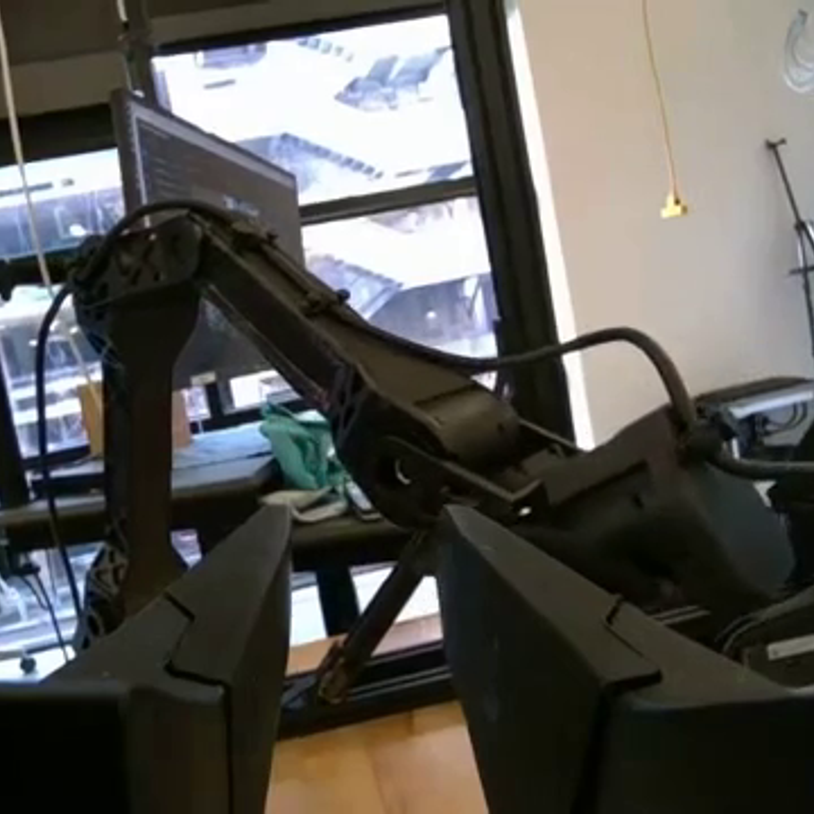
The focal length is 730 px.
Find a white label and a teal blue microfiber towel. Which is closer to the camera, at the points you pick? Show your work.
White label: at (799, 645), depth ≈ 59.9 cm
Teal blue microfiber towel: at (295, 430), depth ≈ 104.7 cm
Compare the depths: 59.9 < 104.7
Closer to the camera: white label
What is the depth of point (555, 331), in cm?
57.9
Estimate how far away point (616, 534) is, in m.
0.284
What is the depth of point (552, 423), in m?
0.581
